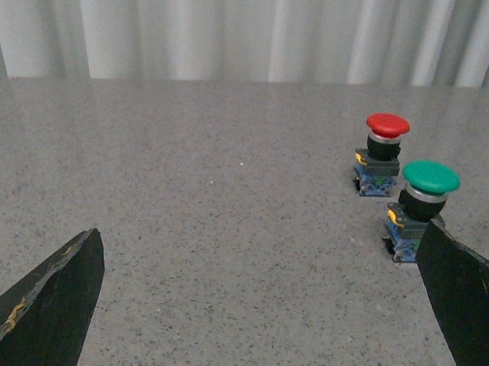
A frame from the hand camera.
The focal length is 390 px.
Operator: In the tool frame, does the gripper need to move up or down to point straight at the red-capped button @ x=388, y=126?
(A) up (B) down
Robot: (B) down
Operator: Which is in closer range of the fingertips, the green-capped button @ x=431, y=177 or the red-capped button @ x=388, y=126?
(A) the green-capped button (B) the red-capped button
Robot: (A) the green-capped button
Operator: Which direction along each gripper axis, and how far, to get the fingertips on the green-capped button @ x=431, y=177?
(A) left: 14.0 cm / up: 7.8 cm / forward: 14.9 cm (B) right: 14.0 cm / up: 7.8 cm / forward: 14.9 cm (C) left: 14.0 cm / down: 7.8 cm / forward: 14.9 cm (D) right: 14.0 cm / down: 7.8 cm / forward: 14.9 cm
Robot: (D) right: 14.0 cm / down: 7.8 cm / forward: 14.9 cm
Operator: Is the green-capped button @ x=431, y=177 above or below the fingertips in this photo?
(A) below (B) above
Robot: (B) above
